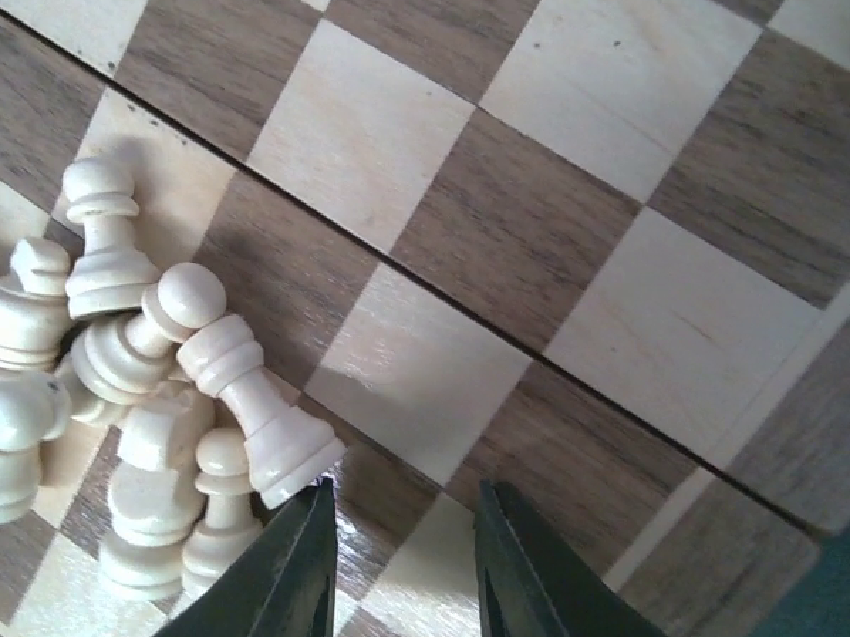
Query: Along the direction of approach, how far does the board near <609, 76> lie ahead of the tips (millimeters)?
Result: 21 mm
Query: Move the end effector until it points at the board near <609, 76> — how far in each direction, sideways and vertical (millimeters)?
Result: 30 mm to the right, 68 mm up
